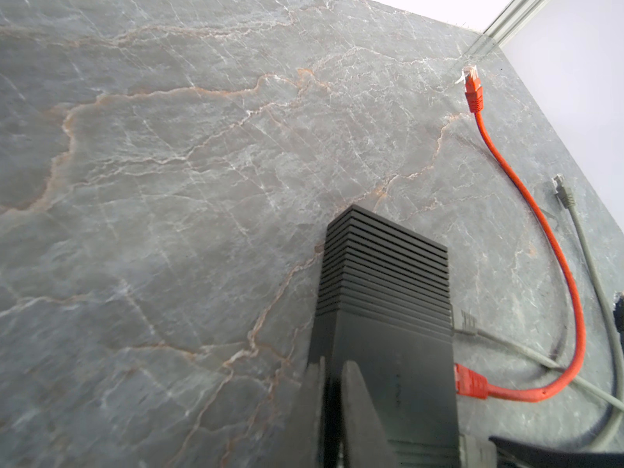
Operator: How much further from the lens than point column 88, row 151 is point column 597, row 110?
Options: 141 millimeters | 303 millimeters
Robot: 303 millimeters
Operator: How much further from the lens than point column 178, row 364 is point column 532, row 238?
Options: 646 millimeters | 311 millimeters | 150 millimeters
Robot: 150 millimeters
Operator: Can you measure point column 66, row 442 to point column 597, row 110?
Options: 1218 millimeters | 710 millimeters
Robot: 710 millimeters
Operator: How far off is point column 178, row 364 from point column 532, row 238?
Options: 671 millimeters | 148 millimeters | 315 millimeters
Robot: 315 millimeters
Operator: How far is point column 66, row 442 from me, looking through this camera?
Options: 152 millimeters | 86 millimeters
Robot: 86 millimeters
